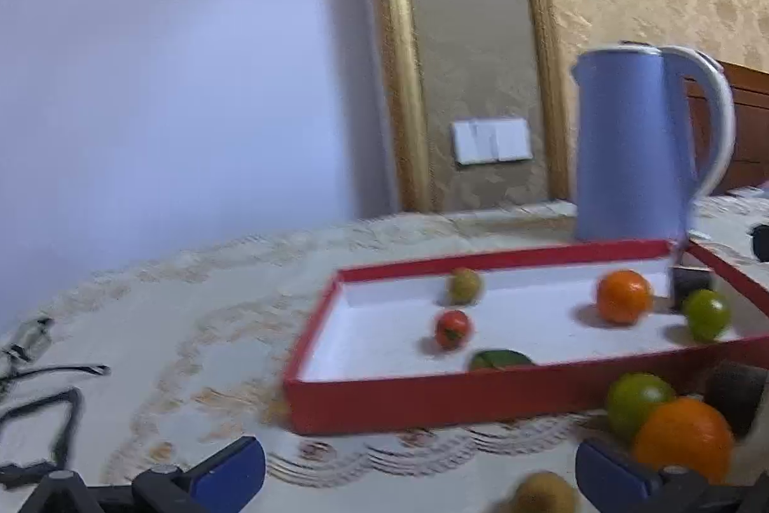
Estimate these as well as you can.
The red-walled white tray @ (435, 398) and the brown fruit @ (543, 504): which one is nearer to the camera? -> The brown fruit.
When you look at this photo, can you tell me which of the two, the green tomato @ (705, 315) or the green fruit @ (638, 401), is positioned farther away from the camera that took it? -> The green tomato.
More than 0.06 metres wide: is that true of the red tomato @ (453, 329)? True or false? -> False.
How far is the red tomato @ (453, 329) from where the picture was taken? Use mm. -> Roughly 305 millimetres.
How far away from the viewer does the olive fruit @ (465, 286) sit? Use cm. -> Roughly 37 centimetres.
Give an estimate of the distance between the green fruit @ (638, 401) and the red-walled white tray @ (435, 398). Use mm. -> Roughly 99 millimetres.
